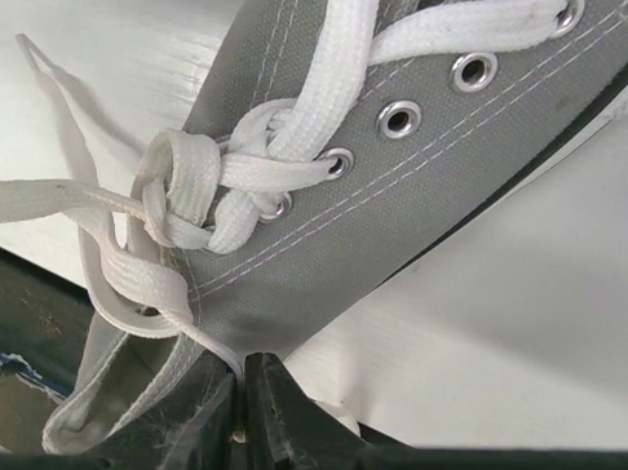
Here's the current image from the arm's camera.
is the shoe at [402, 93] on the gripper's right side
Format: JSON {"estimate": true}
How much farther forward along the gripper's axis is the shoe at [402, 93] than the fingertips in cm? Format: JSON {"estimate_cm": 1.7}
